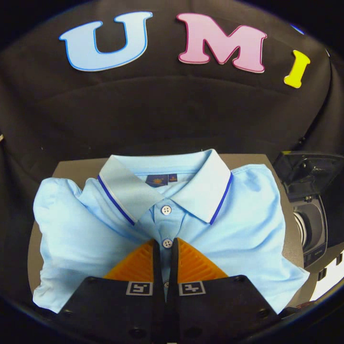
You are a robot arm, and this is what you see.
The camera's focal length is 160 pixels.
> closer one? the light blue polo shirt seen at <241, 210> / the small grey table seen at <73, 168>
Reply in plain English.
Between the light blue polo shirt seen at <241, 210> and the small grey table seen at <73, 168>, the one closer to the camera is the light blue polo shirt.
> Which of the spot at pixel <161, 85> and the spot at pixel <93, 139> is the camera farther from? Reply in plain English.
Between the spot at pixel <161, 85> and the spot at pixel <93, 139>, the more distant from the lens is the spot at pixel <93, 139>.
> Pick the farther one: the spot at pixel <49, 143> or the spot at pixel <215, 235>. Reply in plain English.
For the spot at pixel <49, 143> versus the spot at pixel <215, 235>, the deeper object is the spot at pixel <49, 143>.
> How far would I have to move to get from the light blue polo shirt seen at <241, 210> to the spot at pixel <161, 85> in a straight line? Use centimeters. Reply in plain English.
A straight line from the light blue polo shirt seen at <241, 210> to the spot at pixel <161, 85> would be 53 centimetres long.
